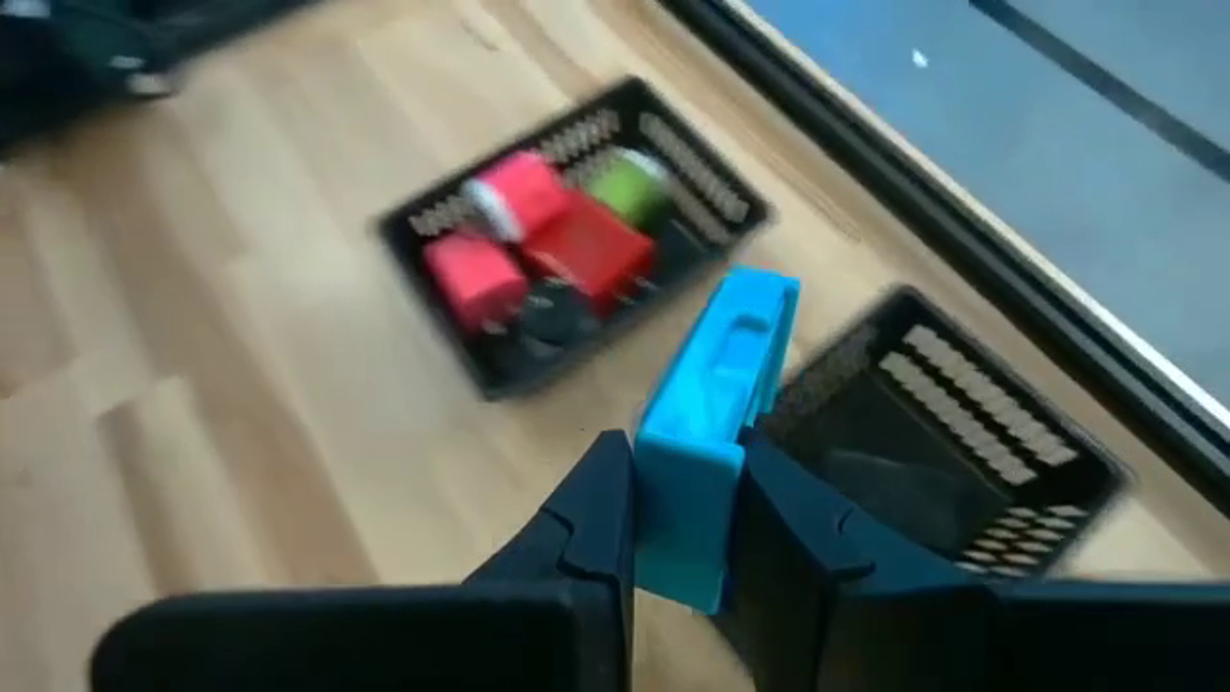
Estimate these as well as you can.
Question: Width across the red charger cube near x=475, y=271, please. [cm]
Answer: 3.6 cm

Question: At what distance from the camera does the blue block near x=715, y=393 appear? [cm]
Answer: 9.8 cm

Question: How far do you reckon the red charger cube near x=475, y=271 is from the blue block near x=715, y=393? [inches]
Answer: 8.8 in

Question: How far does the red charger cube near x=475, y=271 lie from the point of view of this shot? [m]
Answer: 0.299 m

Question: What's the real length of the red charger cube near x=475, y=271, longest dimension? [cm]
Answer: 5.1 cm

